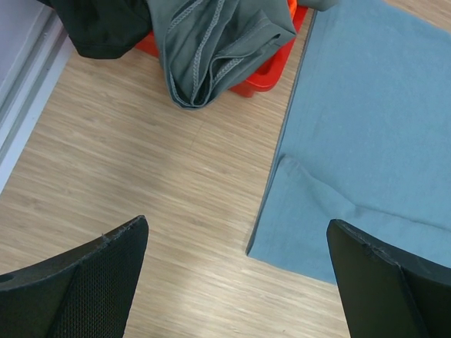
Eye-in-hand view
**Question:** Should you shift left or right to be lined up with the teal cloth at (385, 146)?
**Answer:** Right, that's it.

**Question:** How far forward is the teal cloth at (385, 146), measured from the fingertips along where the gripper points, in inches? A rough figure will do.
**Answer:** 9 inches ahead.

